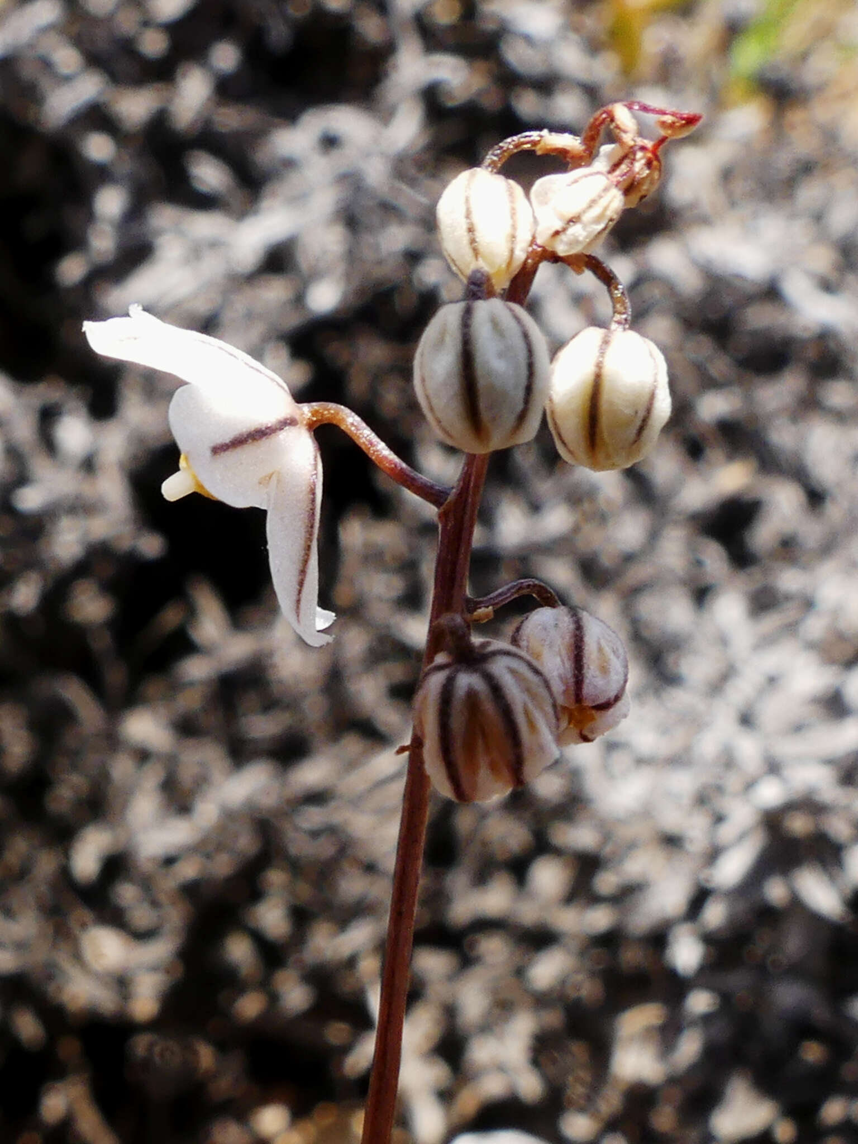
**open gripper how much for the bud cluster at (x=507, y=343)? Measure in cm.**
Around 1.0 centimetres, I'd say.

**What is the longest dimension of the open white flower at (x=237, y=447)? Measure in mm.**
Around 18 millimetres, longest side.

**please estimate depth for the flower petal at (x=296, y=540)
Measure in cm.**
Maybe 8.1 centimetres.

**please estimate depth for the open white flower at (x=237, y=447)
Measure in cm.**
I'd estimate 8.0 centimetres.

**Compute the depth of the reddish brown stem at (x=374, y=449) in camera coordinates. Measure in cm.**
That's 7.7 centimetres.

